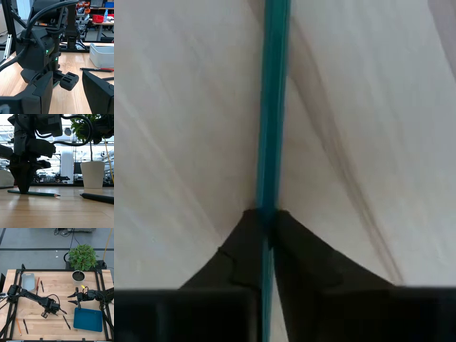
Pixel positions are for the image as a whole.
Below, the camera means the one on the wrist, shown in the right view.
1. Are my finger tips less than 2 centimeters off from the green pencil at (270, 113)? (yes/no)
no
